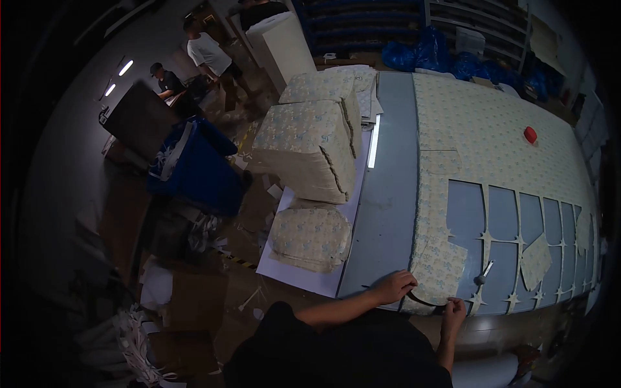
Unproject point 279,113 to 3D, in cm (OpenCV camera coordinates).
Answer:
(-8.9, -21.9, 52.3)

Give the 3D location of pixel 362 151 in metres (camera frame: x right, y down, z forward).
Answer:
(0.206, -0.158, 0.768)

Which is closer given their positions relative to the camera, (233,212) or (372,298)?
(372,298)

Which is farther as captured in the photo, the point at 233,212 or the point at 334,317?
the point at 233,212

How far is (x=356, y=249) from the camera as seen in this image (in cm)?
62.8

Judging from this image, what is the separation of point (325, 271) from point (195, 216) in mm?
1959

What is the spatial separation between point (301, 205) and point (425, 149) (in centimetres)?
54.0

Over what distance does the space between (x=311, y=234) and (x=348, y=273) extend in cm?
17.8

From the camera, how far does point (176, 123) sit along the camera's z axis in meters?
1.557

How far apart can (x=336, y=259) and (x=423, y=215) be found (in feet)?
1.082

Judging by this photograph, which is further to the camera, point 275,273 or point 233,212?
point 233,212

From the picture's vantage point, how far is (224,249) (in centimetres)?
182.9

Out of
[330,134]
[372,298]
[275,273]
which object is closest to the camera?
[330,134]

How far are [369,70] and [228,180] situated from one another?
1624 millimetres

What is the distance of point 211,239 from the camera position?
6.439 ft

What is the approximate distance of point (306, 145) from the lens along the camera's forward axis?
17.59 inches

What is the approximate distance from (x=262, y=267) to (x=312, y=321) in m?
0.322

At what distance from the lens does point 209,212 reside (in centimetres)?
203.6

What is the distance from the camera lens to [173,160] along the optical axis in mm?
1389

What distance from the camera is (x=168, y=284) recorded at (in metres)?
1.032

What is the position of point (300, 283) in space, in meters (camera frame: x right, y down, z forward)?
(-0.036, 0.313, 0.627)

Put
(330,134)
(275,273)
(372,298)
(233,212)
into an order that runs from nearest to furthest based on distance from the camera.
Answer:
(330,134)
(372,298)
(275,273)
(233,212)

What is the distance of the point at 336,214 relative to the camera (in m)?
0.657
